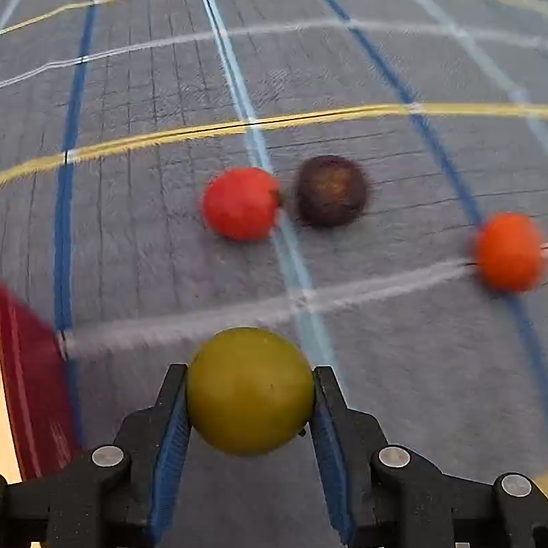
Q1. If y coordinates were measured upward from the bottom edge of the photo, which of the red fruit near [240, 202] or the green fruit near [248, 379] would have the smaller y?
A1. the green fruit

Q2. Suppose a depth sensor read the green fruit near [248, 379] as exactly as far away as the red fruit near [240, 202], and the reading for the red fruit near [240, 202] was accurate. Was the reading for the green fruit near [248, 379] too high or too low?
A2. too high

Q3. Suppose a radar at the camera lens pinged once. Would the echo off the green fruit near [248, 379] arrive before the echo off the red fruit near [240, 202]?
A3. yes

